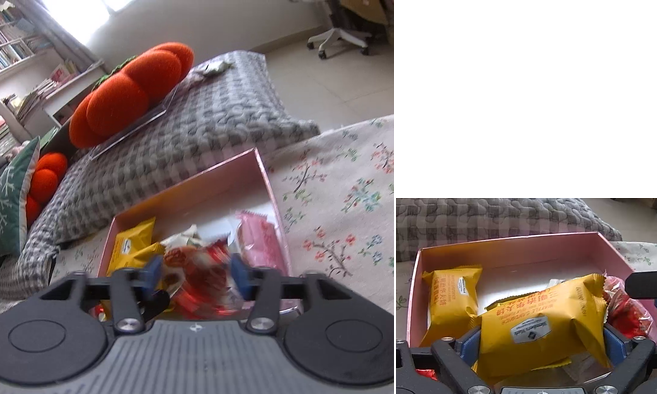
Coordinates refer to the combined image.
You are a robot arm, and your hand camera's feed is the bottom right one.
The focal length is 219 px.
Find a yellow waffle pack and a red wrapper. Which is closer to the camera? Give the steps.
Yellow waffle pack: at (543, 324), depth ≈ 11.7 cm
Red wrapper: at (628, 312), depth ≈ 18.8 cm
Depths: 11.7 < 18.8
Closer to the camera: yellow waffle pack
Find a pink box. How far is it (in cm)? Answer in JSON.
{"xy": [511, 248], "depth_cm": 27.5}
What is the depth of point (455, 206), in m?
0.28
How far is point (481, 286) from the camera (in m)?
0.26
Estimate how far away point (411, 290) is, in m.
0.18
